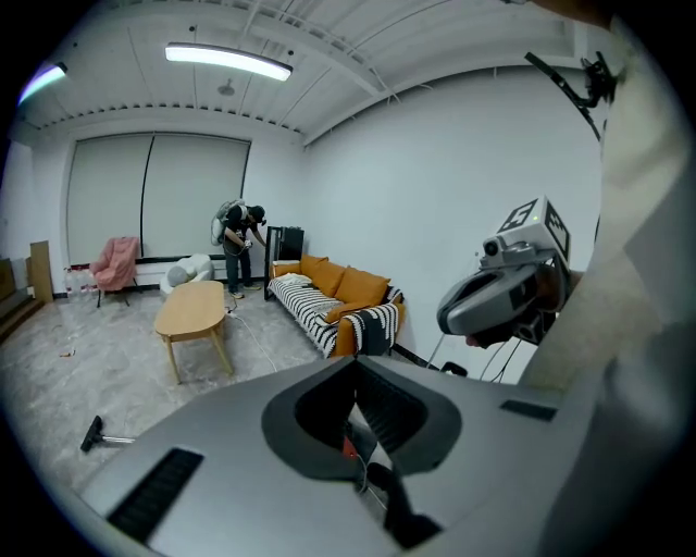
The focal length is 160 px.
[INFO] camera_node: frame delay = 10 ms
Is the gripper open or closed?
I can't tell for sure from this view.
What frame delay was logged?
10 ms
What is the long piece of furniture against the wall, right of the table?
A sofa with orange cushions
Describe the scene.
A room with white walls and a grey floor holds a wooden table, a pink chair and a sofa with orange cushions and a striped cover. Someone wearing a backpack and a dark cap leans forward near the far corner. On the right, a hand holds a grey device with a black-and-white marker cube on it.
How far does the person at (237, 234) lie from the point of view of this shot?
I'd say 2.1 m.
